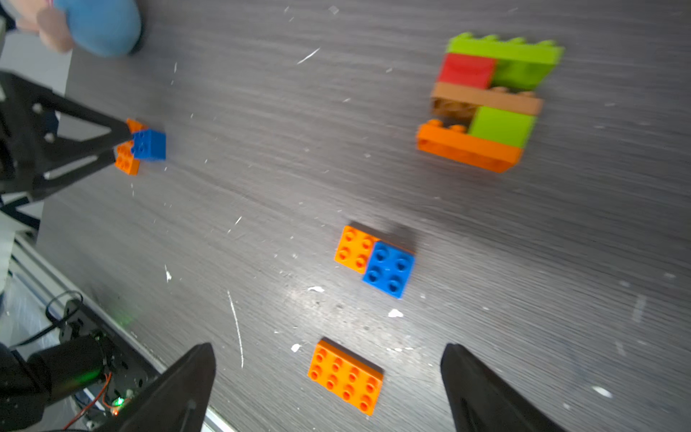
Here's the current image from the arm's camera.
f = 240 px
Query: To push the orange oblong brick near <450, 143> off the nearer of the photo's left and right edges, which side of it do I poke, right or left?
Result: left
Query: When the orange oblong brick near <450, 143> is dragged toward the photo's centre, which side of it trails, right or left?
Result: right
